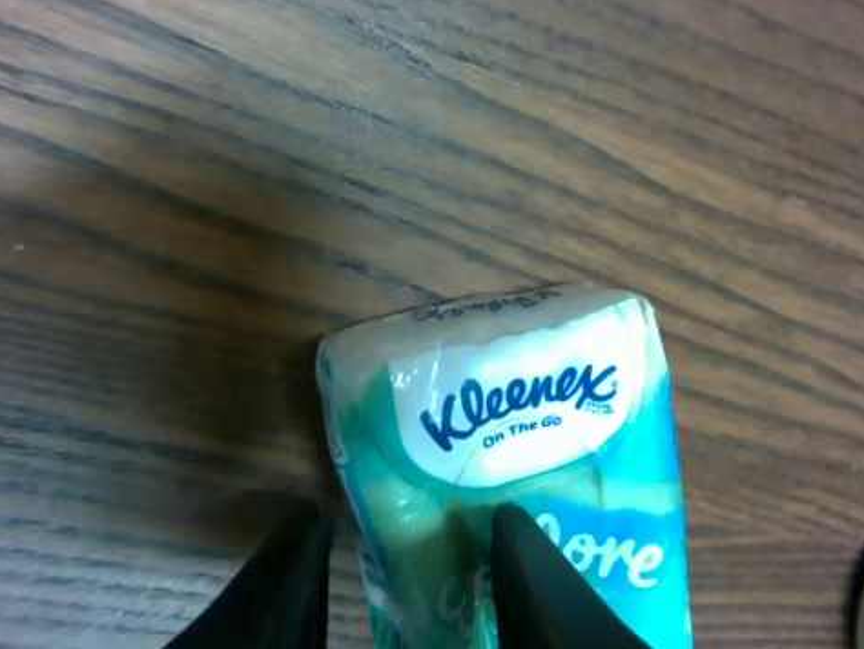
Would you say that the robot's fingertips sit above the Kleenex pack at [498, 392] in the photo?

No.

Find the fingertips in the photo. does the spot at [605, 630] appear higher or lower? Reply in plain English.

In the photo, the spot at [605, 630] appears lower than the fingertips.

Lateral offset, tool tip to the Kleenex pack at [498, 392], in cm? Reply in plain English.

The sideways correction needed to align the end effector with the Kleenex pack at [498, 392] is 1.0 cm to the right.

